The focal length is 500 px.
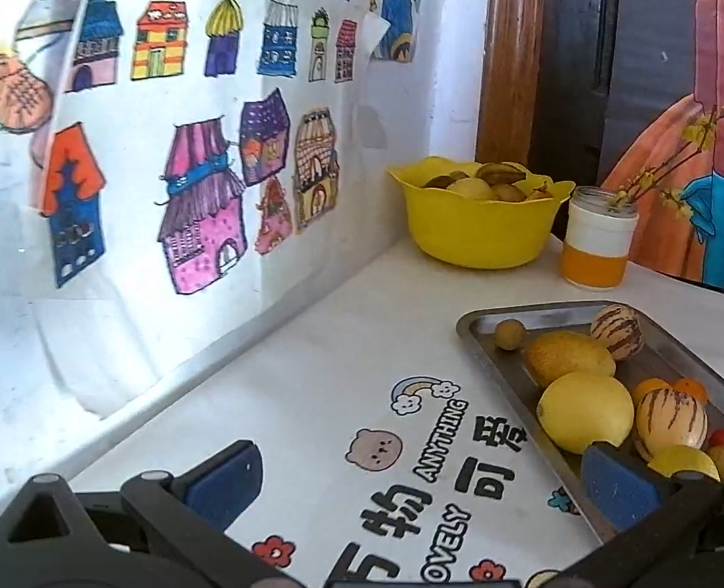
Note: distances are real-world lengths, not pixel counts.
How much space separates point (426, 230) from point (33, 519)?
0.510 m

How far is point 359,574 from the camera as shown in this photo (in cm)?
21.7

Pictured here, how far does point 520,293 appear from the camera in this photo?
517 mm

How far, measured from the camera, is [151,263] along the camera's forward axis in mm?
288

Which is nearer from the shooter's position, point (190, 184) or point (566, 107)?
point (190, 184)

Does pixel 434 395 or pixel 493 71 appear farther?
pixel 493 71

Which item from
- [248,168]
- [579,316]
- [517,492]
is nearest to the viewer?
[517,492]

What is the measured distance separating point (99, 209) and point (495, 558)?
0.915 feet

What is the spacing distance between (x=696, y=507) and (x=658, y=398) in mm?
244

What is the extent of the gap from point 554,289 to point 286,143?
13.06 inches

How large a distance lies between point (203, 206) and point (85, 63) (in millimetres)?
131

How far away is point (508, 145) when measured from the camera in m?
0.645

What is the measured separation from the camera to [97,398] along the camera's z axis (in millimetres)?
235

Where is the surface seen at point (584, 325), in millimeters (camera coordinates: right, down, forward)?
(217, 29, 457)

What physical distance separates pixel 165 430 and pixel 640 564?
29.0 centimetres

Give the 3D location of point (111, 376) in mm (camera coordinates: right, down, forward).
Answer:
(-139, 43, 249)

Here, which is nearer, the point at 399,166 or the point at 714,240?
the point at 399,166

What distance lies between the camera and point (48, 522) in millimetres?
77

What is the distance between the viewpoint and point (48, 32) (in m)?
0.183

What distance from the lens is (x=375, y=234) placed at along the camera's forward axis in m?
0.585

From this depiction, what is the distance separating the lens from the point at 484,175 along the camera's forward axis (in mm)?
583

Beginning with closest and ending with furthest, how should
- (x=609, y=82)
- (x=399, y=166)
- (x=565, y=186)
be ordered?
(x=565, y=186) < (x=399, y=166) < (x=609, y=82)

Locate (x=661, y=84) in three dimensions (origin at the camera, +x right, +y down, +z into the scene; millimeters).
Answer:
(500, -372, 694)
